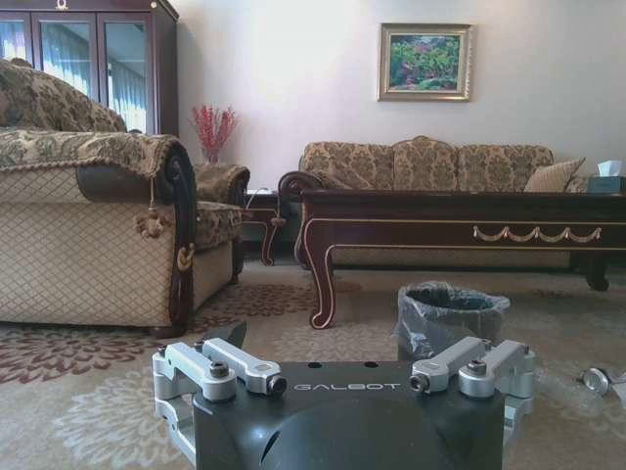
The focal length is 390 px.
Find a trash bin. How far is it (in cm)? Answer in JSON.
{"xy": [440, 313], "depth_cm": 75.3}
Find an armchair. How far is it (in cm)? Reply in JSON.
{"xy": [111, 237], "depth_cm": 121.6}
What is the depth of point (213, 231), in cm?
150.7
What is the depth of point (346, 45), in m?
3.334
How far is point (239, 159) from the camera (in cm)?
341.7
